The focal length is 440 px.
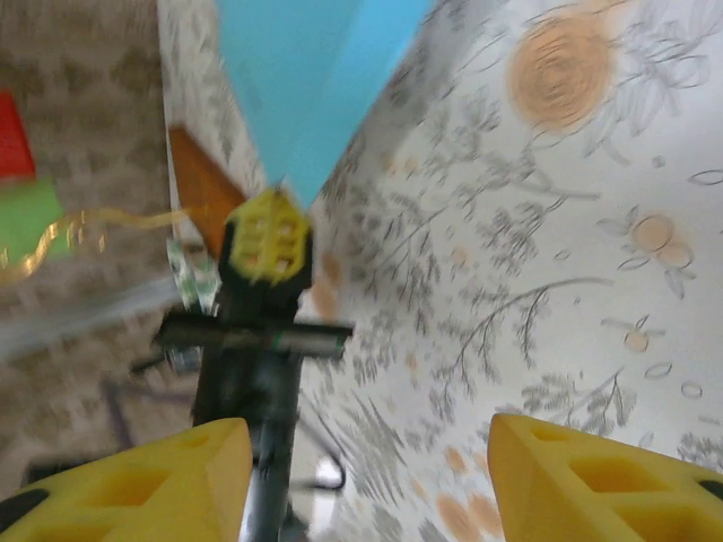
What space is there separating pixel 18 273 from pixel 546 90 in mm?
508

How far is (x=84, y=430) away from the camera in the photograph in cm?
77.0

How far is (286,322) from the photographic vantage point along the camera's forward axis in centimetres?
23.0

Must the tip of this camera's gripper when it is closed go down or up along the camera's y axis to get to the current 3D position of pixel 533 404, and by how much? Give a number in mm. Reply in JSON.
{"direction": "down", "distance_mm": 31}

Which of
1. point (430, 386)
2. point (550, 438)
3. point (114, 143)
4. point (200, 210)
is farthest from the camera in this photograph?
point (114, 143)

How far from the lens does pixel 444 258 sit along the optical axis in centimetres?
23.6

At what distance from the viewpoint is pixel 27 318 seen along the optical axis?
80.8cm

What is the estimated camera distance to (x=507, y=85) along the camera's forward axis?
17.4cm

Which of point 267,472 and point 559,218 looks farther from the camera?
point 267,472

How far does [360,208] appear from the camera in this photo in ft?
0.935

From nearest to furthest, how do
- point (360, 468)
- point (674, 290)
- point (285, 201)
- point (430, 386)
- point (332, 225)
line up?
point (674, 290) → point (285, 201) → point (430, 386) → point (332, 225) → point (360, 468)

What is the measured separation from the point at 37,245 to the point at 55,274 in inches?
15.07

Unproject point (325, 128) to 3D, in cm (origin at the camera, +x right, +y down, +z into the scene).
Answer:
(-1.8, -6.4, 19.9)

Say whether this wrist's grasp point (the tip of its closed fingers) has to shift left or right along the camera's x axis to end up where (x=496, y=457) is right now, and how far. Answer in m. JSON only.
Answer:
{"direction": "right", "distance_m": 0.026}

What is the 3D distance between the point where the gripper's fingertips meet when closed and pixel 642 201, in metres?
0.122

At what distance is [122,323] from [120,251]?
17.2cm

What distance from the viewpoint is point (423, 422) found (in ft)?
1.005

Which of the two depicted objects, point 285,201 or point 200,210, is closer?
point 285,201

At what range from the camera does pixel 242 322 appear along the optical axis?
0.225 metres

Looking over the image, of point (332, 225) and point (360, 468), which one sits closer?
point (332, 225)

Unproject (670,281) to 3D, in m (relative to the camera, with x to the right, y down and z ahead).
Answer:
(0.103, 0.004, 0.148)

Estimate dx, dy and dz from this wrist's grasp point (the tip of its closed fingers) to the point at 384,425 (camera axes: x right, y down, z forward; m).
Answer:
(0.015, 0.089, 0.262)

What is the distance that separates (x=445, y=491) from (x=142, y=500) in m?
0.283

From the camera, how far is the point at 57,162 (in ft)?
1.949

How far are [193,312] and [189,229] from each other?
50.5 cm

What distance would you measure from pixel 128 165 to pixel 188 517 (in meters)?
0.710

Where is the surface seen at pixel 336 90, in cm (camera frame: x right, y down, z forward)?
(-1.2, -7.5, 18.4)
